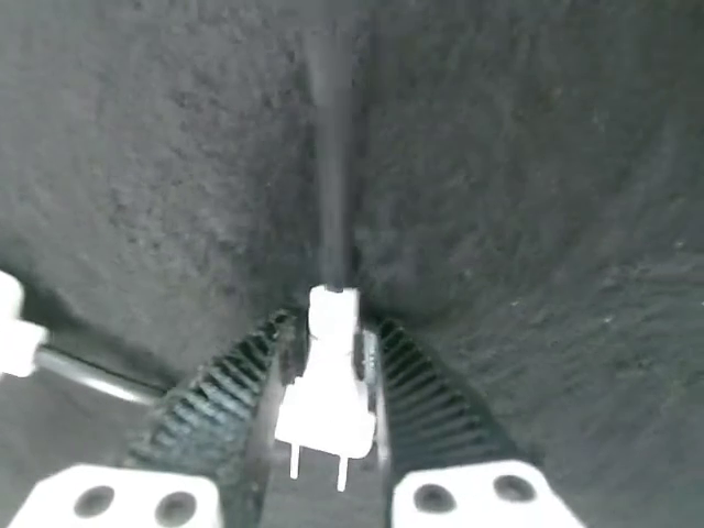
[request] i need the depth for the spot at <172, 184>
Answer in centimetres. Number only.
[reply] 10.2
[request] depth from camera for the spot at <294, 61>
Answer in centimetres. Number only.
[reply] 8.9
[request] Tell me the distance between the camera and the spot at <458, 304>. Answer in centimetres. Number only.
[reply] 11.1
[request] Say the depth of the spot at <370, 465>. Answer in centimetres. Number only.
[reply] 14.0
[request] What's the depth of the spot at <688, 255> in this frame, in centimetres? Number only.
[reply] 10.2
